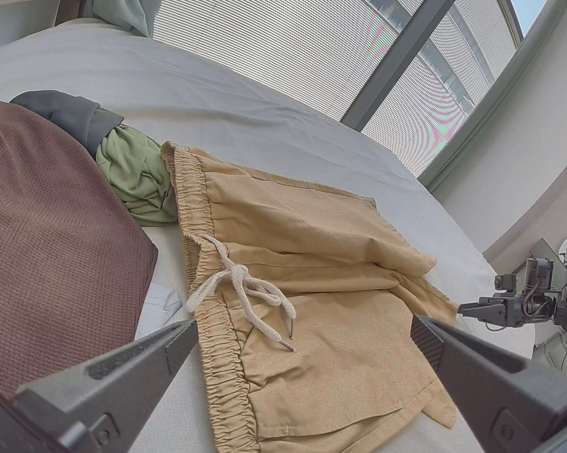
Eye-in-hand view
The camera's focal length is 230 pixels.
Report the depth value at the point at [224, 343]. Close to 16.9 cm.
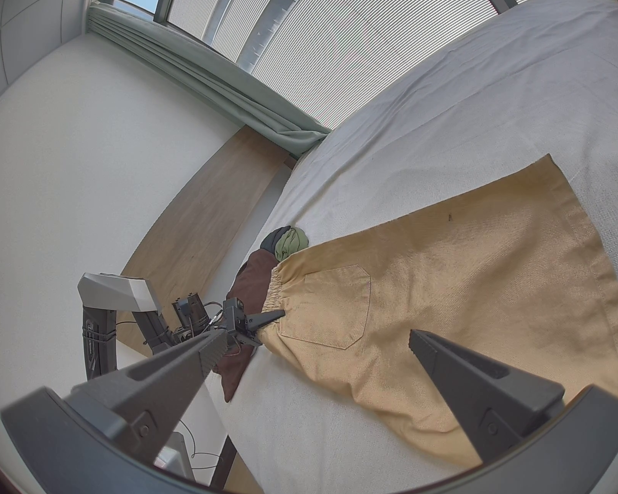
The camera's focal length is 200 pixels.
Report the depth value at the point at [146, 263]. Close to 77.3 cm.
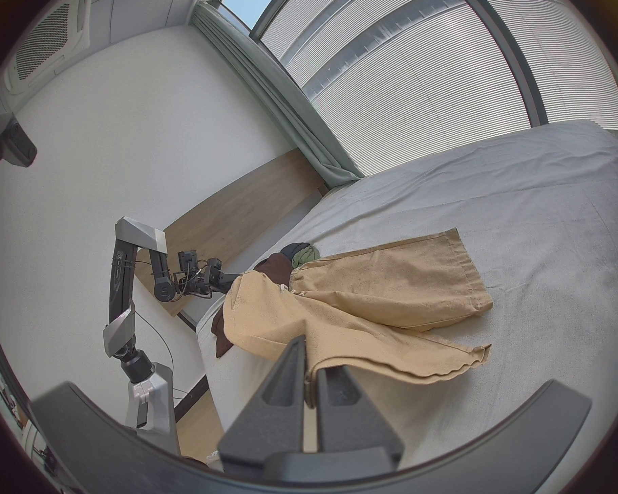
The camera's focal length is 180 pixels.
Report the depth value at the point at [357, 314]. Close to 30.1 cm.
